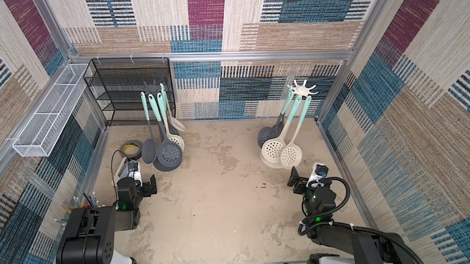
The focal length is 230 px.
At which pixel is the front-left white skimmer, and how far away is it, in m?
(175, 141), 0.955 m
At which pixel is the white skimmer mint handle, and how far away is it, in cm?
(177, 124), 106.5 cm
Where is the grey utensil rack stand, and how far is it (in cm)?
(152, 89), 76.2 cm
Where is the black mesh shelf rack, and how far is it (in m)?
(117, 83), 1.082 m
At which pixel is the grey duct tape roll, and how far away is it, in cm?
(135, 158), 106.9 cm
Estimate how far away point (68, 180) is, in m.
0.939
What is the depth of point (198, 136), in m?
1.159
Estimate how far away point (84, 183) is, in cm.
105.2
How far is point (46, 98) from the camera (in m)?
0.769
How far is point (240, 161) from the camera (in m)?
1.061
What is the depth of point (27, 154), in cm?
67.0
